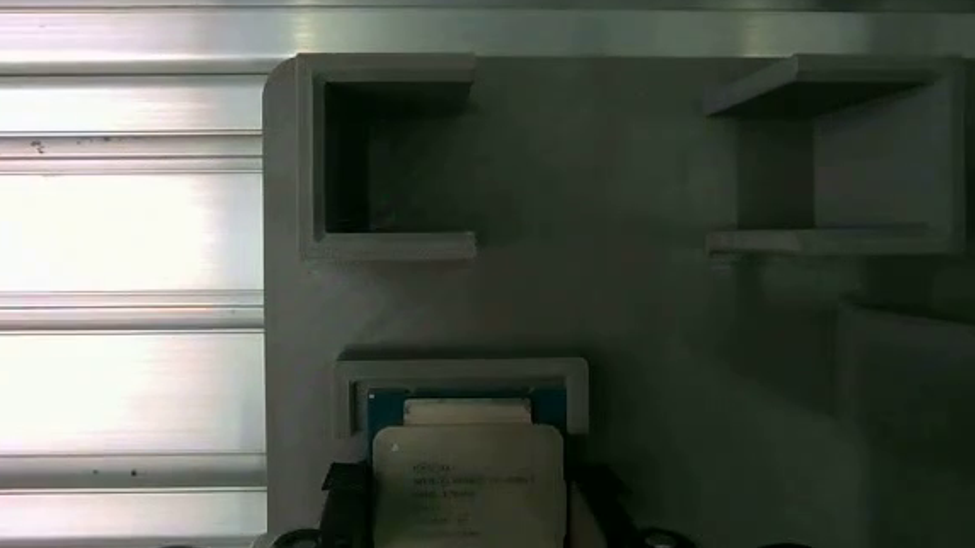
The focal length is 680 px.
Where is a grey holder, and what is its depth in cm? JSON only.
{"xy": [848, 140], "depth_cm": 15.0}
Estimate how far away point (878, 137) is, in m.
0.141
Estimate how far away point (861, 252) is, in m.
0.127
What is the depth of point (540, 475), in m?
0.148
